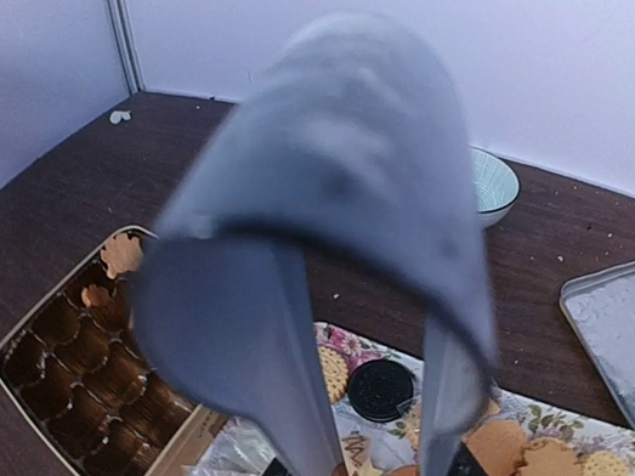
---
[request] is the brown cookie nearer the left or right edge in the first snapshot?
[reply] right
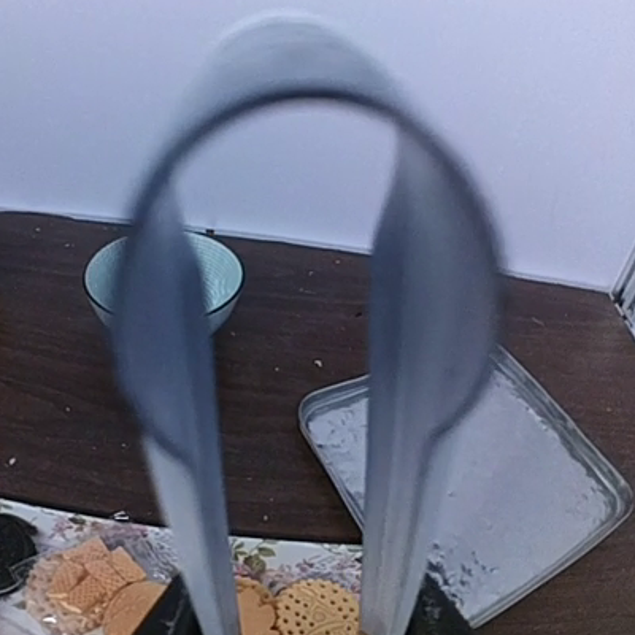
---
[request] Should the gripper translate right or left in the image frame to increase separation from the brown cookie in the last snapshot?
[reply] right
